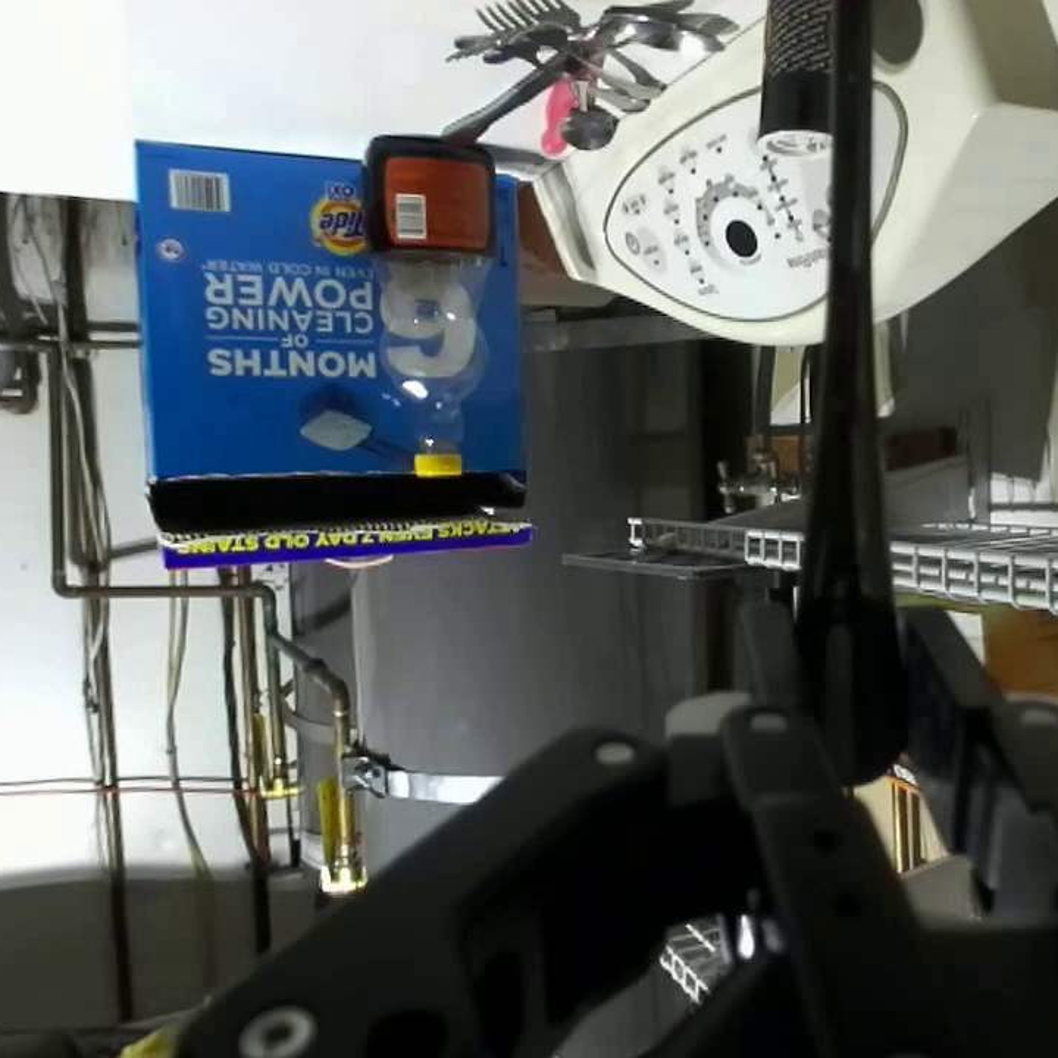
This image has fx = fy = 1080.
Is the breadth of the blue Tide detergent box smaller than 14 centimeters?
No

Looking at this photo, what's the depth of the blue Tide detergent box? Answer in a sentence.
The image puts the blue Tide detergent box at a depth of 85.8 centimeters.

